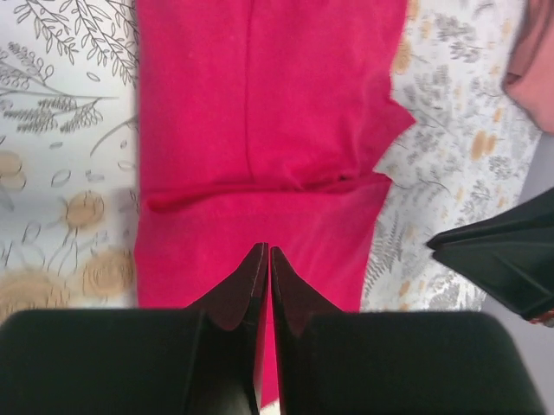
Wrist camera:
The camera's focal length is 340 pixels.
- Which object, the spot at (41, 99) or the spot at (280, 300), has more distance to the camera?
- the spot at (41, 99)
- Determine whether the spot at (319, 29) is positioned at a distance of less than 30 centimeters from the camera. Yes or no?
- yes
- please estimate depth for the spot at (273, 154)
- 22.1 centimeters
